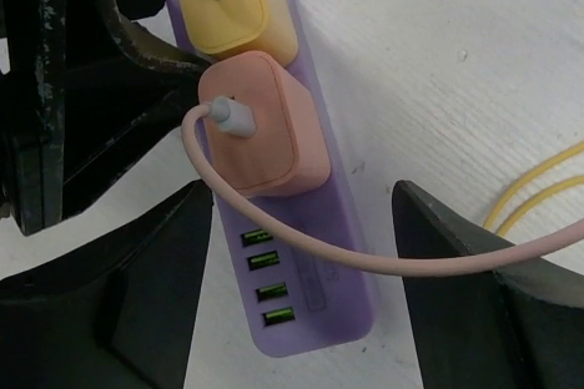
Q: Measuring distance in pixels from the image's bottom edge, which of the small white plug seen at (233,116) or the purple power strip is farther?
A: the small white plug
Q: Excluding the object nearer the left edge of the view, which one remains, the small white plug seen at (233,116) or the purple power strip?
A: the purple power strip
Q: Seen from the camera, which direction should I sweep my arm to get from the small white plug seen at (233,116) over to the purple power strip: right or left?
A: right
